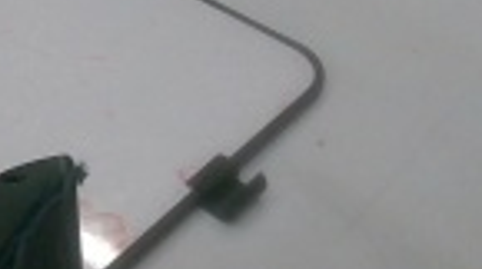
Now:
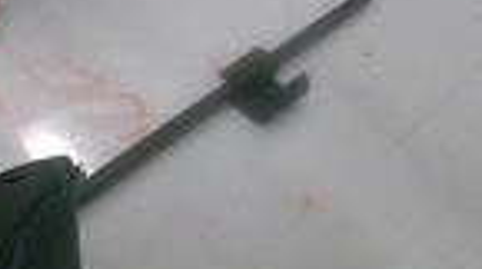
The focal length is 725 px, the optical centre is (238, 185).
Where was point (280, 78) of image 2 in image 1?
[242, 178]
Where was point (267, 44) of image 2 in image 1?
[228, 150]
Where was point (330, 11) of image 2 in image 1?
[284, 110]
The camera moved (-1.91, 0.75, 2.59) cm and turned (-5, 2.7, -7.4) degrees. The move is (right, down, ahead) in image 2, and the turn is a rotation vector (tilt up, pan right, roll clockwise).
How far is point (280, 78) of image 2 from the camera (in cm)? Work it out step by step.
Same point in image 1: (242, 178)
Lens distortion: small
Corrected for the turn = (242, 178) rotated by (5, -2.7, 7.4) degrees = (213, 113)
Shift in x = 213 - 280 = -67 px
Pixels from centre = 213 - 238 = -25 px
Depth = (focal length × move right - pixels from centre × move ahead) / shift = (725 × (-1.91) - (-25) × 2.59) / (-67) = (-1384.75 - (-64.75)) / (-67) = -1320 / (-67) = 19.7 cm
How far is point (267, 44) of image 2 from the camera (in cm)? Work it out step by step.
Same point in image 1: (228, 150)
Lens distortion: small
Corrected for the turn = (228, 150) rotated by (5, -2.7, 7.4) degrees = (202, 83)
Shift in x = 202 - 267 = -65 px
Pixels from centre = 202 - 238 = -36 px
Depth = (focal length × move right - pixels from centre × move ahead) / shift = (725 × (-1.91) - (-36) × 2.59) / (-65) = (-1384.75 - (-93.24)) / (-65) = -1291.51 / (-65) = 19.9 cm
